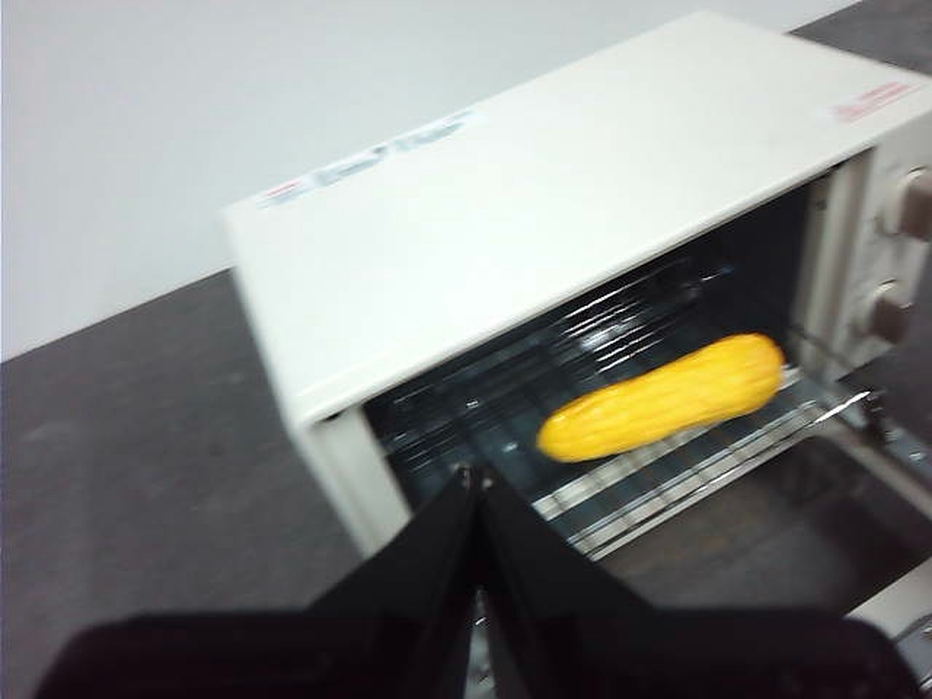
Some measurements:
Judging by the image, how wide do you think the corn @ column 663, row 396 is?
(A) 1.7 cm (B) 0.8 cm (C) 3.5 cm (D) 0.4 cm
C
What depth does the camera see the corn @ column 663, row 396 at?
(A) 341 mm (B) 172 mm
A
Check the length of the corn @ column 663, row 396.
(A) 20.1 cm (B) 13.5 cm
B
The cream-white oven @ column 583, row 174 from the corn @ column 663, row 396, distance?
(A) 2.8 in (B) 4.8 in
B
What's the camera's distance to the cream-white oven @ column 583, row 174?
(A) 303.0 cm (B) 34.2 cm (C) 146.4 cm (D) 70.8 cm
B
